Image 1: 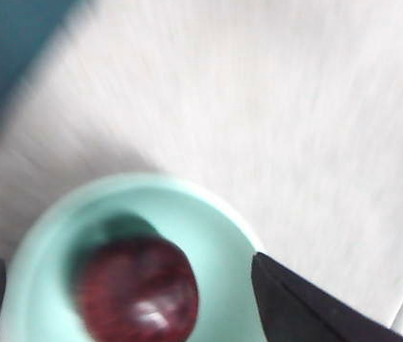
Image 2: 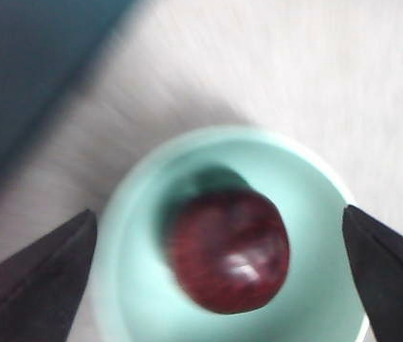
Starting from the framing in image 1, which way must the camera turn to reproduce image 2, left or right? Left
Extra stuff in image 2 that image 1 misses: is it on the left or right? Left
